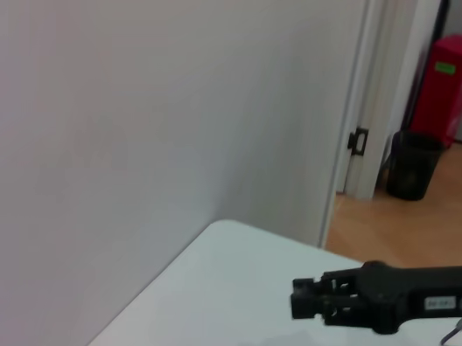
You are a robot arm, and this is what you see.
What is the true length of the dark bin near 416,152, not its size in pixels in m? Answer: 0.29
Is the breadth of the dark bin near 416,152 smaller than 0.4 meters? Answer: Yes.
